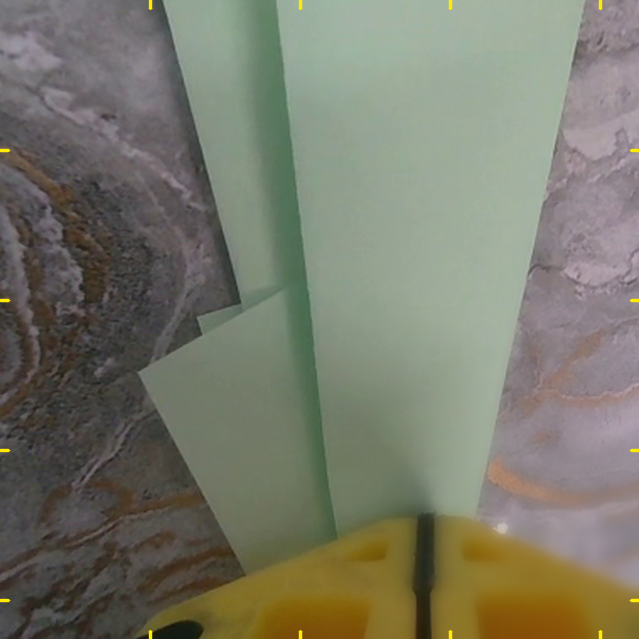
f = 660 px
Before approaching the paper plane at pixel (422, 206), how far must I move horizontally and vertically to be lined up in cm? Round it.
left 0, up 5
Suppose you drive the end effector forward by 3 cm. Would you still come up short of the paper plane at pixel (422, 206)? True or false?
false
